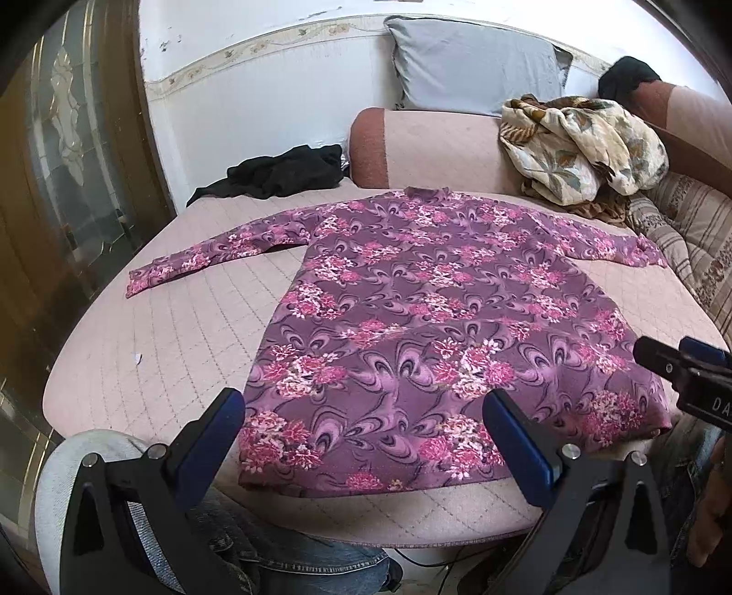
1. Would you say the surface at [352, 493] or the black garment at [283, 176] is farther from the camera?
(A) the surface at [352, 493]
(B) the black garment at [283, 176]
B
2. Let me know the depth of the pink bolster at [434, 147].
(A) 1213 millimetres
(B) 2314 millimetres
(C) 636 millimetres
C
3. What distance is the crumpled floral blanket at [580, 147] from the camera at?
(A) 1763 millimetres
(B) 883 millimetres
(C) 443 millimetres
(D) 3517 millimetres
C
4. I'd like the distance from the camera to the surface at [315, 162].
(A) 928 millimetres
(B) 640 millimetres
B
5. Guess how far the surface at [370, 538] is from the lens.
(A) 163 millimetres
(B) 323 millimetres
A
6. Now find how far the surface at [217, 327] is from the black garment at [283, 176].
(A) 126 millimetres
(B) 243 millimetres
(C) 471 millimetres
(D) 65 millimetres
C
7. In this picture, how far from the camera is the surface at [535, 198]?
(A) 612 millimetres
(B) 1596 millimetres
(C) 988 millimetres
A
8. Would you say the surface at [328, 247] is behind the surface at [217, 327], depth-wise, from the camera's view?
(A) Yes
(B) No
A
